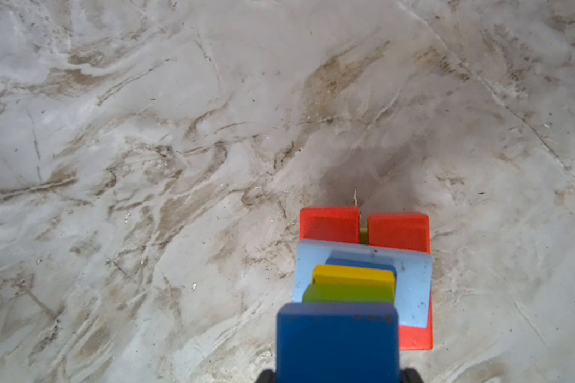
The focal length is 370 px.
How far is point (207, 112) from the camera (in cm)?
23.1
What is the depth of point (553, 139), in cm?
21.6
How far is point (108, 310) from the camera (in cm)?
23.2
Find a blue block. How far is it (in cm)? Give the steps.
Location: (337, 340)
Opposite edges: (276, 379), (400, 379)
Apparent size = 400 − 276 = 124 px
True size ≈ 2.9 cm
Depth = focal length × true size / apparent size = 370 × 2.9 / 124 = 8.7 cm
